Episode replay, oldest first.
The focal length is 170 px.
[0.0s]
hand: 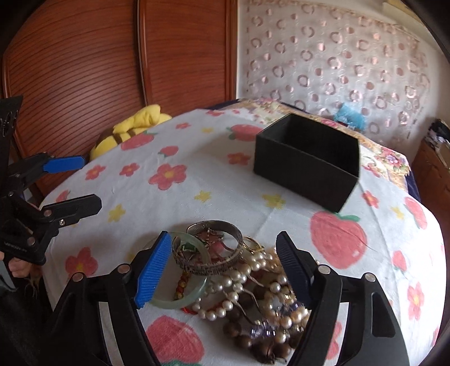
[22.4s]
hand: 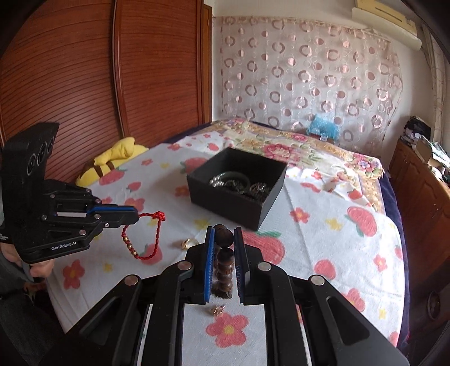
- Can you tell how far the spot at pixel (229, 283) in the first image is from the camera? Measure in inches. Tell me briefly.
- 4 inches or so.
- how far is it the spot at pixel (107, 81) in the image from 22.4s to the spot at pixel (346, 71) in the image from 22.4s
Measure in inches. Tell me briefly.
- Approximately 83 inches.
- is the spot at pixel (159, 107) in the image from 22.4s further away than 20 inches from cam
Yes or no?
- yes
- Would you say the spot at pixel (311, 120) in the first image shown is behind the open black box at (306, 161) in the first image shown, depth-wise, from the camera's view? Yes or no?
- yes
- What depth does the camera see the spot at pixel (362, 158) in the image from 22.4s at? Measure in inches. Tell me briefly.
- Somewhere near 39 inches.
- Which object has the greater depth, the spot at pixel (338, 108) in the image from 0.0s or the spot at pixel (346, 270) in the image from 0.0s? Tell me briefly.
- Farther: the spot at pixel (338, 108) in the image from 0.0s
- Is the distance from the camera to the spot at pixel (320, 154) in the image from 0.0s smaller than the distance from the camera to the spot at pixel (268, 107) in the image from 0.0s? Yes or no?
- yes
